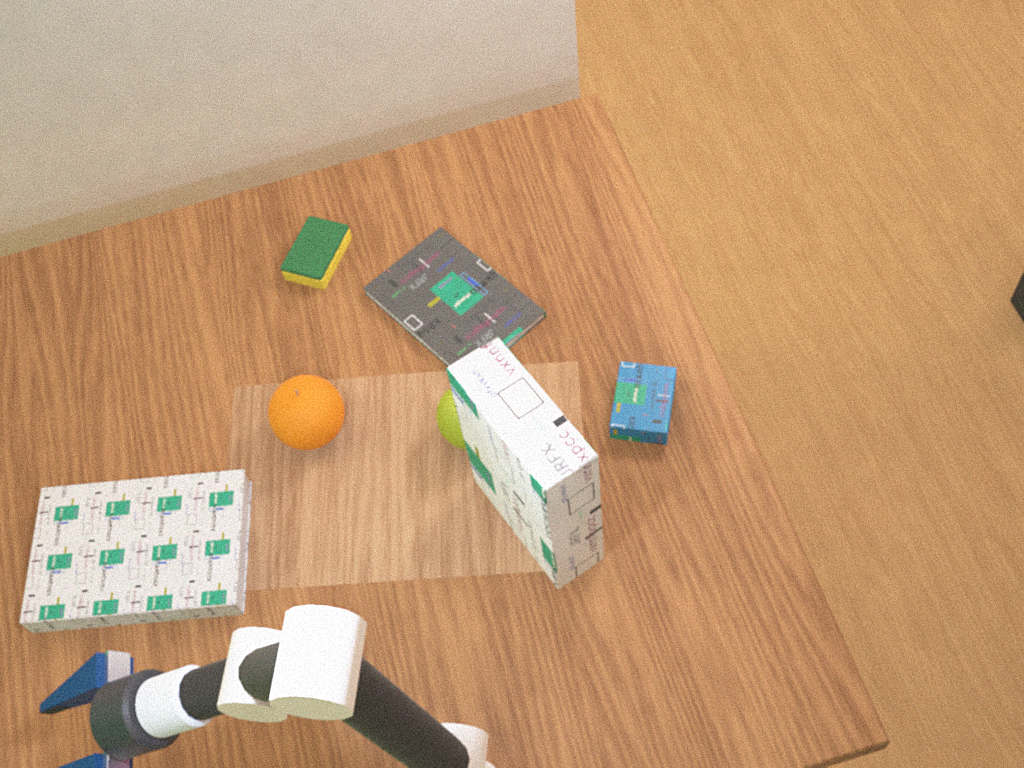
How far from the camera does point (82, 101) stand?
153.8 cm

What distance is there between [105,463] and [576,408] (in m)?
0.540

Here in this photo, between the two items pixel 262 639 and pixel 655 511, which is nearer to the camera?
pixel 262 639

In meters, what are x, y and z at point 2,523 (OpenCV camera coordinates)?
(-0.569, 0.156, 1.344)

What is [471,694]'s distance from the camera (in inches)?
47.14

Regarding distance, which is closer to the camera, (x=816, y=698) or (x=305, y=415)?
(x=816, y=698)

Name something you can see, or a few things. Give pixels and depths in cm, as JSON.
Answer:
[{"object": "box", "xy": [529, 461], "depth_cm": 106.2}]

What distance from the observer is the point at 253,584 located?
50.34 inches

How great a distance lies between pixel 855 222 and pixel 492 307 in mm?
1322

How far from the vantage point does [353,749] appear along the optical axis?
117.9 cm

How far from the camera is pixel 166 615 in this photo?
4.107ft

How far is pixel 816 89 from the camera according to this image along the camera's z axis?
2691 mm

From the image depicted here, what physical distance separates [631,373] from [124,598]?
592mm

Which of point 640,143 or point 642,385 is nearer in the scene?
point 642,385

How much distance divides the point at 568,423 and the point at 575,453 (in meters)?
0.031

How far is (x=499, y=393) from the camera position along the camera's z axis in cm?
110.1

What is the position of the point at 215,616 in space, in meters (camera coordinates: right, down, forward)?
(-0.311, 0.244, 1.262)

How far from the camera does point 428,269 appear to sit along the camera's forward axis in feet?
4.783
